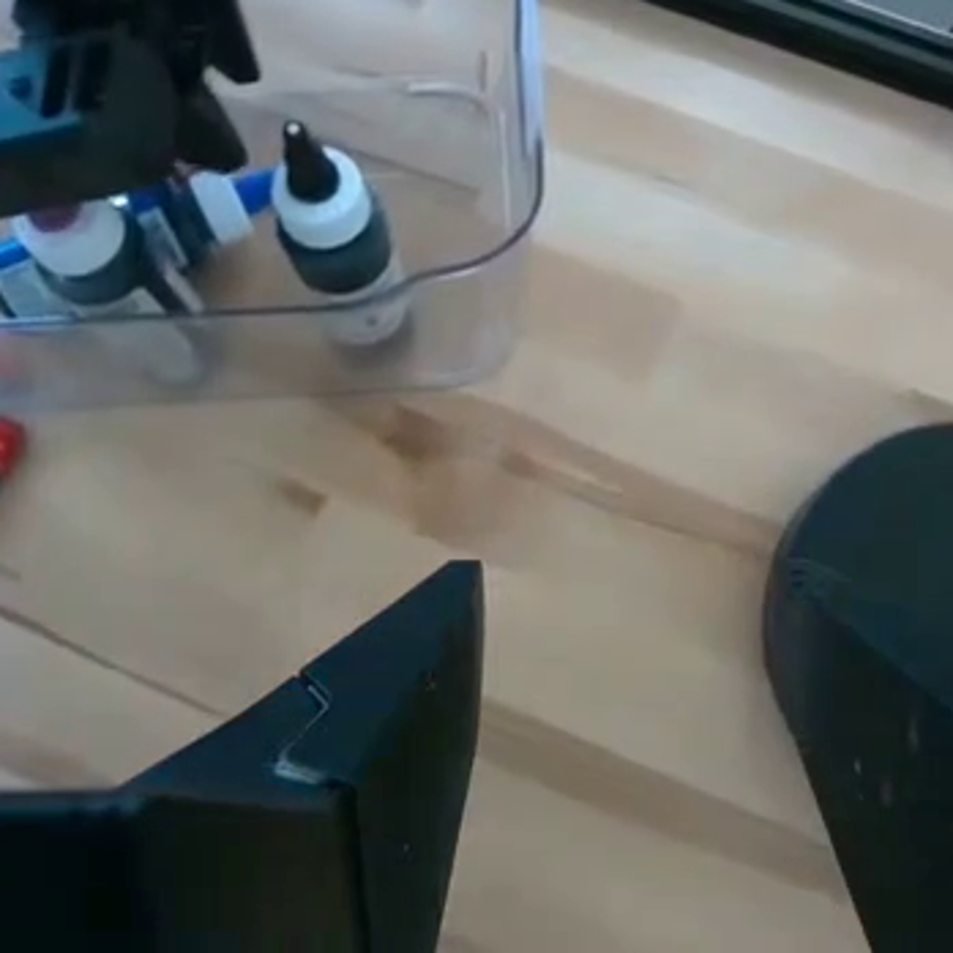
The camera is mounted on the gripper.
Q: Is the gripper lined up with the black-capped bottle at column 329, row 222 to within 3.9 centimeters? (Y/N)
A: N
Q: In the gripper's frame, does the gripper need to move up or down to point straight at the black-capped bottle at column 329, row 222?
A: up
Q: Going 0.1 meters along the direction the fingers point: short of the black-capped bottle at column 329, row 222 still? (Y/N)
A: Y
